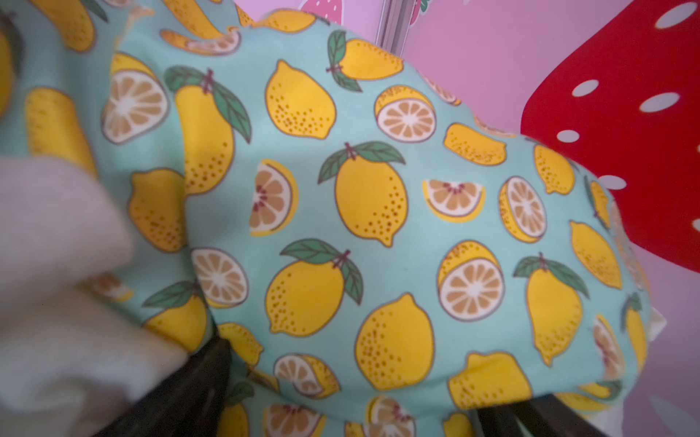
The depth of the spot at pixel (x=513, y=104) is 25.4 centimetres.
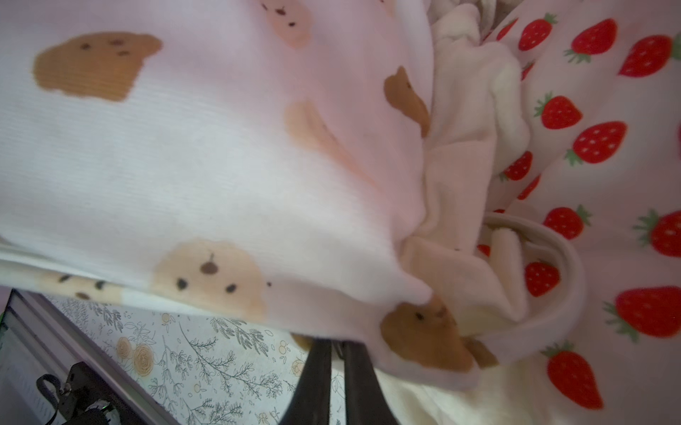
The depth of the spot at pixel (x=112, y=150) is 6.4 centimetres.
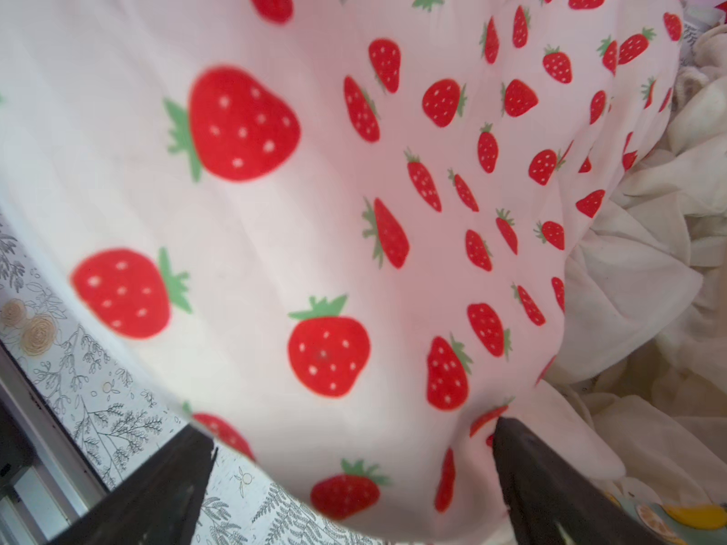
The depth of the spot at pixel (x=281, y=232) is 5.6 centimetres.
